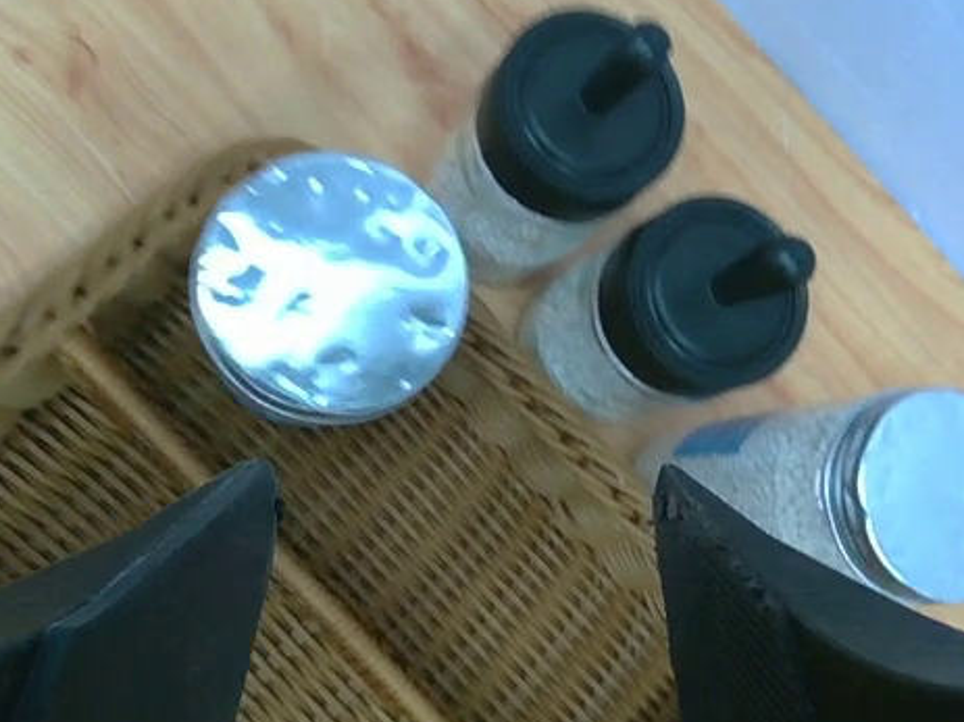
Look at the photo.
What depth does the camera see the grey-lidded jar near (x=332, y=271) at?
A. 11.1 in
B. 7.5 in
B. 7.5 in
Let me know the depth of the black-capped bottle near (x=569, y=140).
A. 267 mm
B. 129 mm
A. 267 mm
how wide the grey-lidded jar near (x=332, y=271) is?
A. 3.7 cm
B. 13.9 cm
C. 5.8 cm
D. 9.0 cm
C. 5.8 cm
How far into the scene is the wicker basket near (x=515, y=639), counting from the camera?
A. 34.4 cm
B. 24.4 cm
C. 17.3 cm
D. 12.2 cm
A. 34.4 cm
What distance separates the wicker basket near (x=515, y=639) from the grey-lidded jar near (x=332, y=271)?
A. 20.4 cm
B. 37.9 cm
A. 20.4 cm
